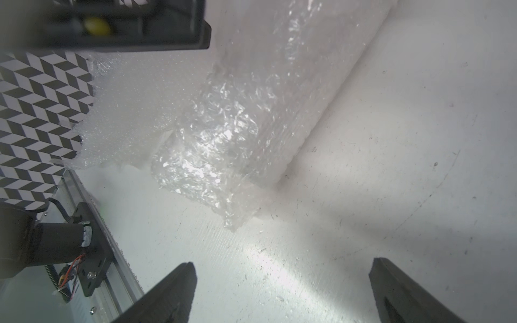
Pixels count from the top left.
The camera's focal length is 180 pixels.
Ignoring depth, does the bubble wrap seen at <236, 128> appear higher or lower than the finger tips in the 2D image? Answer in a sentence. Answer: The bubble wrap seen at <236, 128> is higher in the 2D image.
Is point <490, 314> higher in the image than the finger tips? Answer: No.
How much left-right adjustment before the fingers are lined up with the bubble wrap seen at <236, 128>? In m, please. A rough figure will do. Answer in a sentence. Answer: The side-to-side move that centers the gripper on the bubble wrap seen at <236, 128> is 0.03 m left.
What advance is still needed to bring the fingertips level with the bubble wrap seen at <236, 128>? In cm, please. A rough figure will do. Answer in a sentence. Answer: Along where the gripper points, the separation between its tips and the bubble wrap seen at <236, 128> is 7 cm.
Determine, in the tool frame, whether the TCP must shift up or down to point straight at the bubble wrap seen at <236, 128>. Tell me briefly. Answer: Move up.
